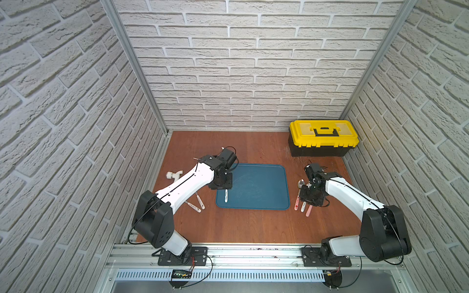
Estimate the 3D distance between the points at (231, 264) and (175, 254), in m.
0.258
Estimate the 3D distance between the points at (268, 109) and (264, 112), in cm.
3.6
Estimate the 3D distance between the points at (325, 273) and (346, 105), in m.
0.912
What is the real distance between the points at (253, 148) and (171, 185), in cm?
71.2
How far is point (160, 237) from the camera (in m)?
0.438
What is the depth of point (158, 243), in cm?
43.8
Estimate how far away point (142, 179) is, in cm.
100.6
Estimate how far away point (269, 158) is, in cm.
108.8
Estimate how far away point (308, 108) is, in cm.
112.2
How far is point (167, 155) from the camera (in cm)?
110.5
